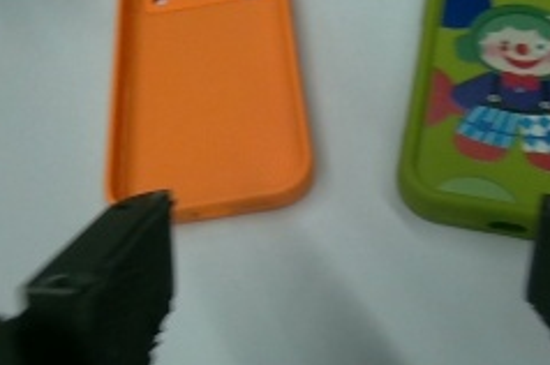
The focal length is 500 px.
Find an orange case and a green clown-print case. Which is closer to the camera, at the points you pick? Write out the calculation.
Orange case: pixel (209, 130), depth ≈ 19.8 cm
Green clown-print case: pixel (518, 137), depth ≈ 17.2 cm
Comparison: 17.2 < 19.8
Closer: green clown-print case
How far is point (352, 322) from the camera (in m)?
0.158
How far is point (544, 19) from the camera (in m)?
0.197
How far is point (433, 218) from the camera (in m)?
0.168
